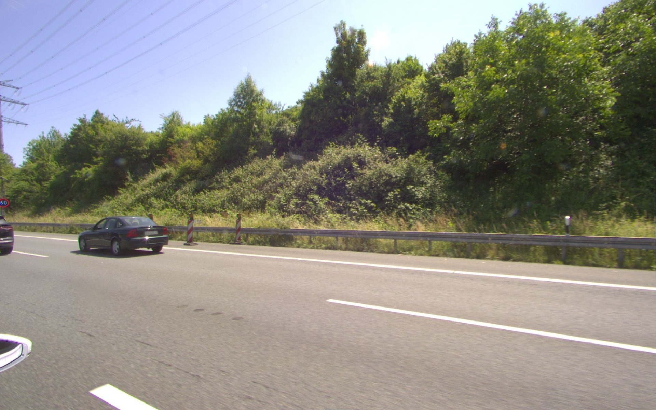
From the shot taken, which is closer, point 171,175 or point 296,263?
point 296,263

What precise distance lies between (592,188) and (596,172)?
91 cm

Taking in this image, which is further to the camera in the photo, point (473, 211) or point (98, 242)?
point (473, 211)

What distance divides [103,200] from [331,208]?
3050 centimetres

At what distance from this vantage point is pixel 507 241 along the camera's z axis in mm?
10858

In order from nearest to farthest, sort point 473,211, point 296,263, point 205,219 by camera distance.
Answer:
1. point 296,263
2. point 473,211
3. point 205,219

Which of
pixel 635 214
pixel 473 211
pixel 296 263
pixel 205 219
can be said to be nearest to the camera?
pixel 296 263

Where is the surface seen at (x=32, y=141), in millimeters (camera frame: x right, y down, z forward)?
(-50786, -11451, 57568)

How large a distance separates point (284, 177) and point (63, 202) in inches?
1324

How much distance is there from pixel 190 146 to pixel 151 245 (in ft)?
83.3

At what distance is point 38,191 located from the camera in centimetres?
4135

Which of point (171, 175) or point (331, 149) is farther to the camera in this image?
point (171, 175)

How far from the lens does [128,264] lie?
9.94 m

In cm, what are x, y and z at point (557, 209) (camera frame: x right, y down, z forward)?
(934, -8, 1368)

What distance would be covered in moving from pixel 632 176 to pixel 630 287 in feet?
30.2

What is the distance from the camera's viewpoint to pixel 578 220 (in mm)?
12183

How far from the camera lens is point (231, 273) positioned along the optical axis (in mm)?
8504

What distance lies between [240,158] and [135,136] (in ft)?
52.3

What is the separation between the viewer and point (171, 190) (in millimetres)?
29236

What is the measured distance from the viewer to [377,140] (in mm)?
22303

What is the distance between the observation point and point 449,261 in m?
10.5

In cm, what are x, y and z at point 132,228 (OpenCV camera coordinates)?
(-690, 59, 1181)

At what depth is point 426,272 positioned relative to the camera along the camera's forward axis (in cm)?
850
